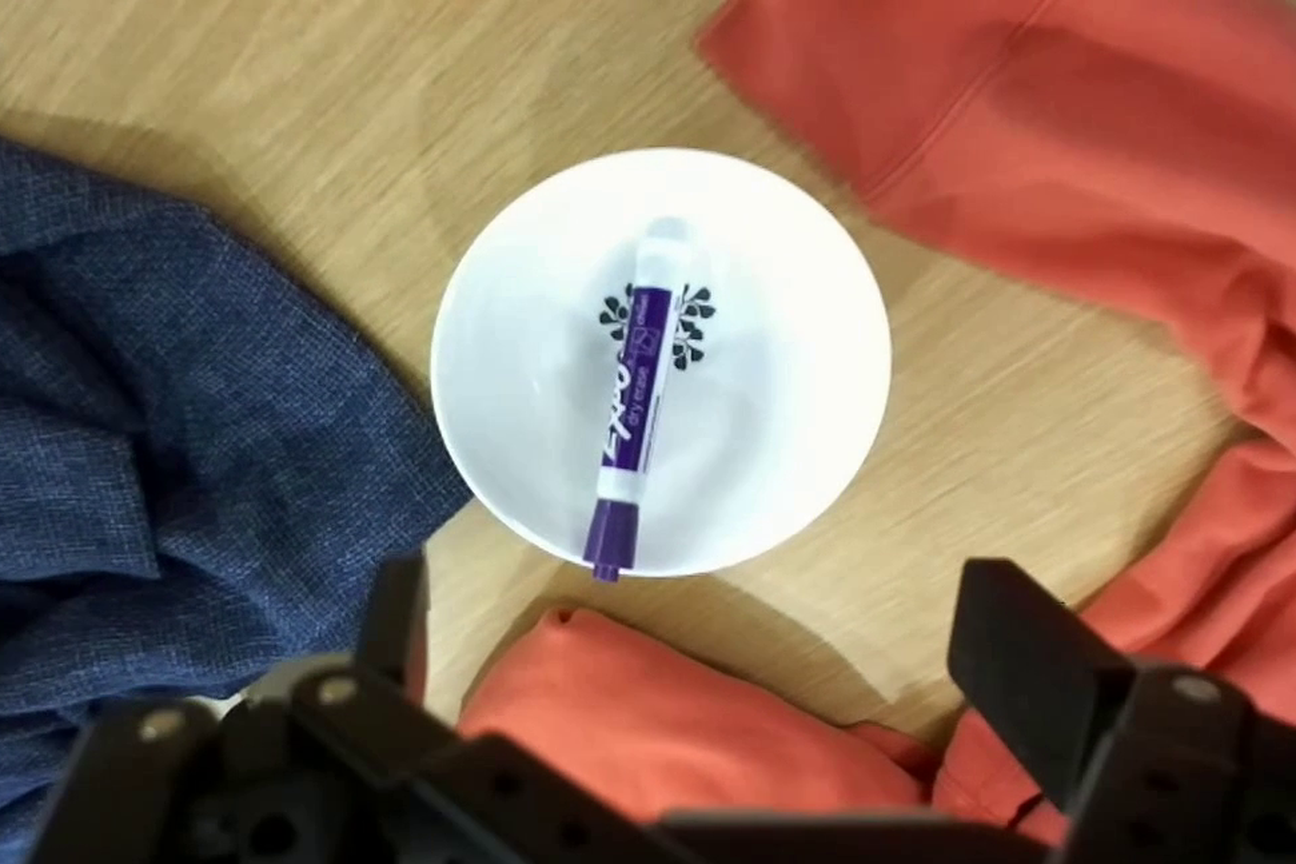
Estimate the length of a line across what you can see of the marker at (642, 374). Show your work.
Physical size: about 12.8 cm
Edge pixels: (606, 580), (670, 218)
Size in the image = sqrt((670 - 606)^2 + (580 - 218)^2) = 368 px
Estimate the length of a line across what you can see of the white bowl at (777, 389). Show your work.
Physical size: about 14.6 cm
Edge pixels: (431, 362), (889, 362)
Size in the image = 889 - 431 = 458 px
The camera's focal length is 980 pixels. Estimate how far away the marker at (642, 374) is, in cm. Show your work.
Depth = focal length * physical size / size in the image = 980 * 12.8 / 368 = 34.1 cm
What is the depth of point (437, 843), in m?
0.090
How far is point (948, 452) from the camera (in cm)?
38.7
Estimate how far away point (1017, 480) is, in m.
0.389
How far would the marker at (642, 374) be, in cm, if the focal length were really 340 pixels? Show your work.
Depth = focal length * physical size / size in the image = 340 * 12.8 / 368 = 11.8 cm
